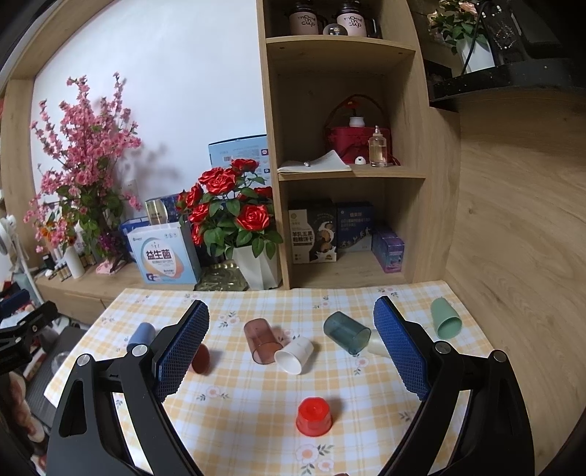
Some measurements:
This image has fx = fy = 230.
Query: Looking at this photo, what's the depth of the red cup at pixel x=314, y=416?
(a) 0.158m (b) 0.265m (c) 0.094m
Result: (b) 0.265m
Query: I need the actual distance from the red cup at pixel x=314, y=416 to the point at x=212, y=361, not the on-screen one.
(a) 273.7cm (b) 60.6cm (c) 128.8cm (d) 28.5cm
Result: (d) 28.5cm
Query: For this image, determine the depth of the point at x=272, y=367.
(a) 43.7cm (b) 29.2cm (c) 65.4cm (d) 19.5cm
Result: (a) 43.7cm
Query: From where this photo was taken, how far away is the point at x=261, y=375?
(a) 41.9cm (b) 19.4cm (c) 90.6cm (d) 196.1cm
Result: (a) 41.9cm
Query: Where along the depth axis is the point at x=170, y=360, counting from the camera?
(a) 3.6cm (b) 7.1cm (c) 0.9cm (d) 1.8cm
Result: (b) 7.1cm
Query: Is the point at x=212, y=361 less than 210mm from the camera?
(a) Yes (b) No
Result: (b) No
